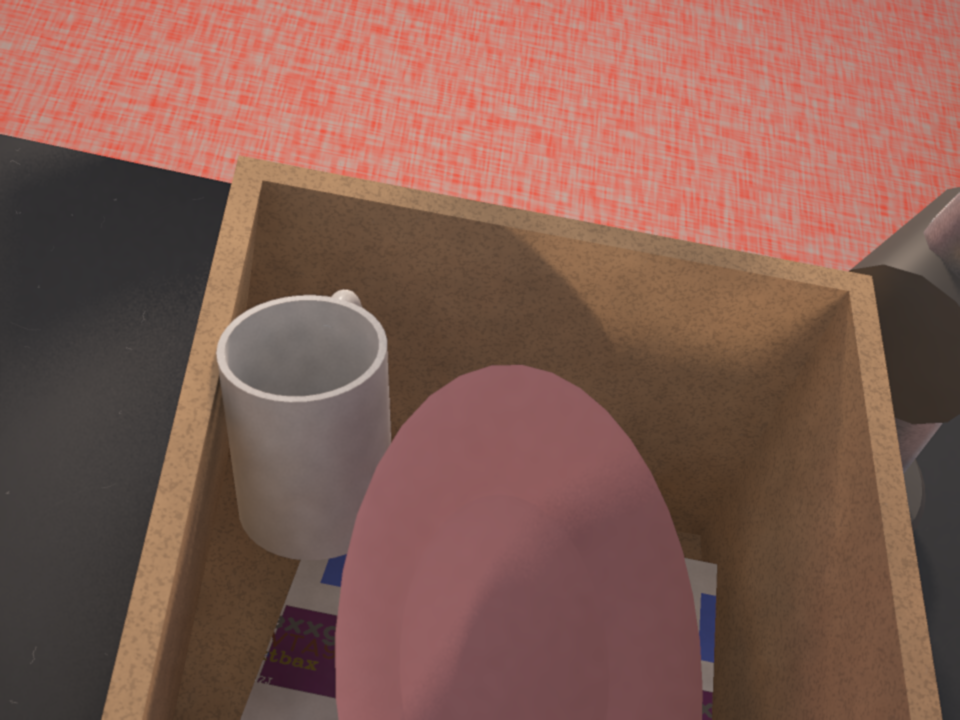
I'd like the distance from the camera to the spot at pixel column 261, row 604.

29.6 in

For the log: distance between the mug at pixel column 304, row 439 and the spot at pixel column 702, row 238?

55.4 in

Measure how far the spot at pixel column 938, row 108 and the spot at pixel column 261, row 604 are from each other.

68.2 in

